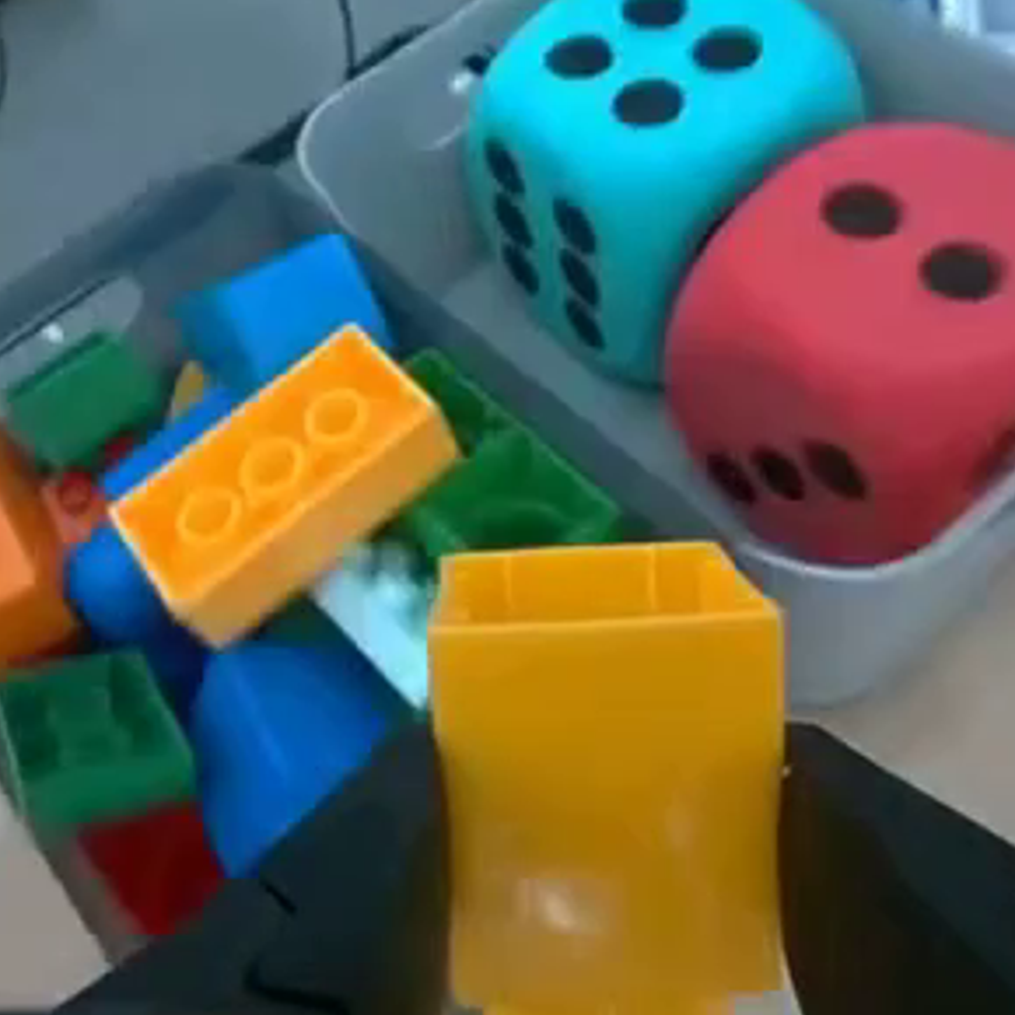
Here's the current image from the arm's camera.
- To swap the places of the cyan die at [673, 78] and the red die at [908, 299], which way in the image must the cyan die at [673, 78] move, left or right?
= right
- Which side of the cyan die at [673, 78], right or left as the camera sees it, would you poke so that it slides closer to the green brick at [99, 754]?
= right
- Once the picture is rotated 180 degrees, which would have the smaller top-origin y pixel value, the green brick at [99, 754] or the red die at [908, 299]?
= the green brick
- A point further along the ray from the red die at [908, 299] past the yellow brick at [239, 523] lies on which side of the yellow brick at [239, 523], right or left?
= left
